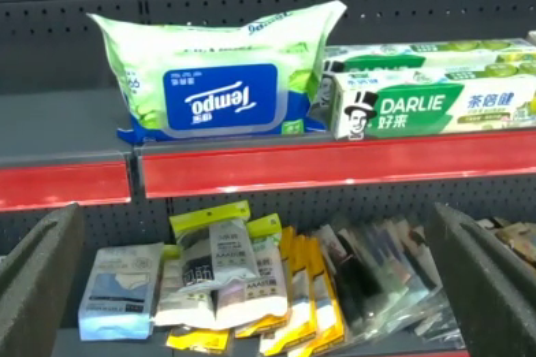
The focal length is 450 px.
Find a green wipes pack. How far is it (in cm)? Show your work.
Position in the image: (213, 82)
Endpoints: (117, 79), (321, 67)
Apparent size = sqrt((321 - 117)**2 + (79 - 67)**2) = 204 px
Physical size ~ 16.8 cm
Distance = focal length * physical size / apparent size = 450 * 16.8 / 204 = 37.1 cm
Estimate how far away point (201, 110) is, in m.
0.381
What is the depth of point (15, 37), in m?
0.622
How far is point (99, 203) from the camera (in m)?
0.420
